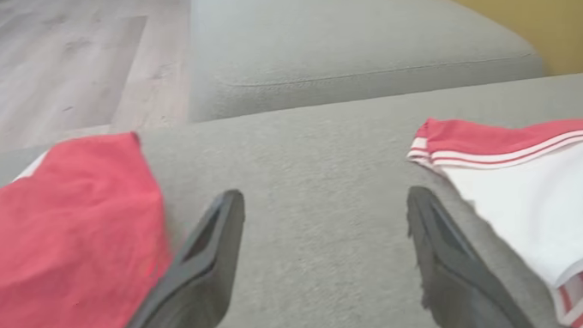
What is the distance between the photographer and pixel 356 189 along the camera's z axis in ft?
0.933

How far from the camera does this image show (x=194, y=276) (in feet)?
0.257

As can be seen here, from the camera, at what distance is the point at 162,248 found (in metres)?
0.225

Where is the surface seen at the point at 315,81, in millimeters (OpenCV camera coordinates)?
(34, -114, 579)

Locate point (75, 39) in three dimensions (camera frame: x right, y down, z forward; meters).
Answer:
(-0.957, -0.556, 1.924)

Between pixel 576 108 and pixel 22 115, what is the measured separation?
55.94 inches

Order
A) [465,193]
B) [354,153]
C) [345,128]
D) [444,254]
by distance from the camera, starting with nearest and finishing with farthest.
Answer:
[444,254] → [465,193] → [354,153] → [345,128]

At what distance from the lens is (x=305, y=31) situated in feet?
2.153

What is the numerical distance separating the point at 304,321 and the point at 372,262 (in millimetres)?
52

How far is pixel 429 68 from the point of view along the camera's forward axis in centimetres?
60.1

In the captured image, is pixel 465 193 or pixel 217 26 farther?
pixel 217 26

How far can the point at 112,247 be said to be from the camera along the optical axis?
21.2 cm

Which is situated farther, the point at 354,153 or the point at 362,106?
the point at 362,106

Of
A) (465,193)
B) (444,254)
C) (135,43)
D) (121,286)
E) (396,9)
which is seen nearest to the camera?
(444,254)

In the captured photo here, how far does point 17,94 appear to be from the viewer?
143.4cm

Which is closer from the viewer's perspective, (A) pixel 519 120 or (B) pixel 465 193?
(B) pixel 465 193

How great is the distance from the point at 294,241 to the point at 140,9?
8.018 feet

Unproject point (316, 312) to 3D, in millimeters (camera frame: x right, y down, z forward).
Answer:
(13, 74, 207)

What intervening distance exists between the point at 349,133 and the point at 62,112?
1200 millimetres

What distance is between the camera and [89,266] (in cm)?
19.7

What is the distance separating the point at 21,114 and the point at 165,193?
1242mm

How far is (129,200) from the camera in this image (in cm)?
24.3

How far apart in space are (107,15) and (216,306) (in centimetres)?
249.7
